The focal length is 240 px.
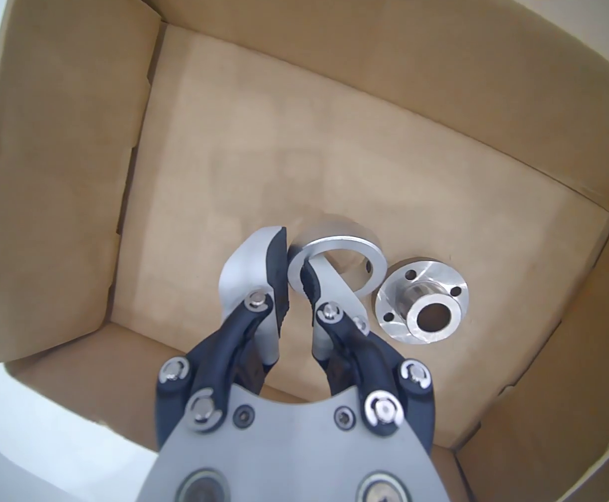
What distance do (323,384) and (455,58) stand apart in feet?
0.65

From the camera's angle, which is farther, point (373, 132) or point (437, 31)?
point (373, 132)

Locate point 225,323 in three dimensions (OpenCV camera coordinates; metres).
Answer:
(-0.028, 0.026, 0.084)

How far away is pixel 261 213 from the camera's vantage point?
0.477 feet

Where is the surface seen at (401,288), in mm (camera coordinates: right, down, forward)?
(58, 22, 143)

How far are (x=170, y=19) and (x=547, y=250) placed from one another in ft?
0.85

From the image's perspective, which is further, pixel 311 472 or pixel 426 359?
pixel 426 359

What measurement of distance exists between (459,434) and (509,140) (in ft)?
0.68

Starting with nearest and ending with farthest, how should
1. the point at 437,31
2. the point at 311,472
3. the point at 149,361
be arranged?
the point at 311,472
the point at 437,31
the point at 149,361

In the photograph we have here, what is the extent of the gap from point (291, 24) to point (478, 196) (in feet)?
0.44

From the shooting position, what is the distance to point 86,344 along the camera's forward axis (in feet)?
0.48

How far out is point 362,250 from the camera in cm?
12.2

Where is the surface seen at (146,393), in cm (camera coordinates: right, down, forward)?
(-9.8, 8.9, 13.8)

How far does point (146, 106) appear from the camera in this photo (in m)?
0.13

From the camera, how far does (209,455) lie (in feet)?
0.17

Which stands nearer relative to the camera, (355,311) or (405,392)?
(405,392)

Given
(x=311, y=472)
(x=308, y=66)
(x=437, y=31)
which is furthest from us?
(x=308, y=66)

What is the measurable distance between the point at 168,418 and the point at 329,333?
0.177ft

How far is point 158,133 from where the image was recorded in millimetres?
137

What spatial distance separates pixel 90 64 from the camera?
9.7 centimetres

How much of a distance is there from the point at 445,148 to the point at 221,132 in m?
0.13

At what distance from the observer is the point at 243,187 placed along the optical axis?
5.60 inches

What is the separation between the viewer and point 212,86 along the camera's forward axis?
0.13 m
